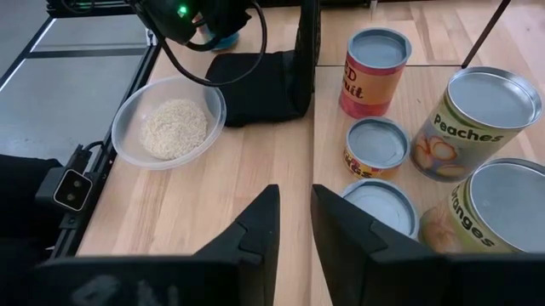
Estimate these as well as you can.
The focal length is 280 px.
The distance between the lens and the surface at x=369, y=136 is 30.1 cm.
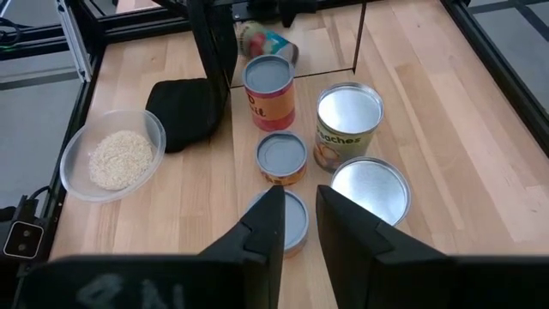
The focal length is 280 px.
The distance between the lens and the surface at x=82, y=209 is 42.1 cm.
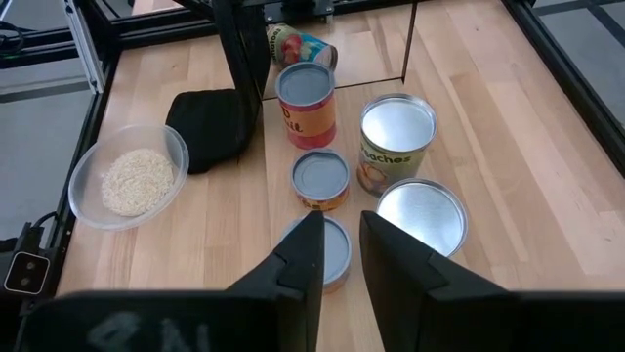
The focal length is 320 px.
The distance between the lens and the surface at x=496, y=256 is 35.7 cm.
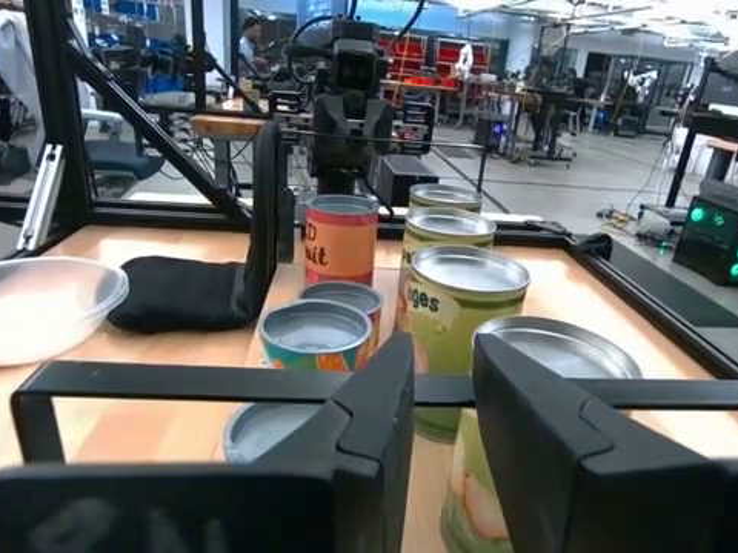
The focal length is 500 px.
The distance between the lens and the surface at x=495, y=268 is 29.4 cm.
